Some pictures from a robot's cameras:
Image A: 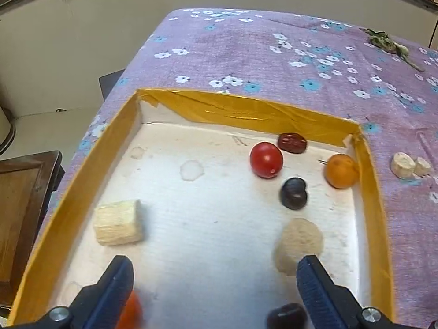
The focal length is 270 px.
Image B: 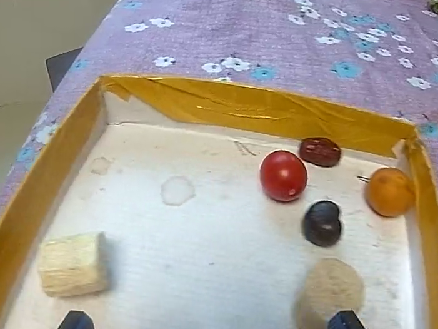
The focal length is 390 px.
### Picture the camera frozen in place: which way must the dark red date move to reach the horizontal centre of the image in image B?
left

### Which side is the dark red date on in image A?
right

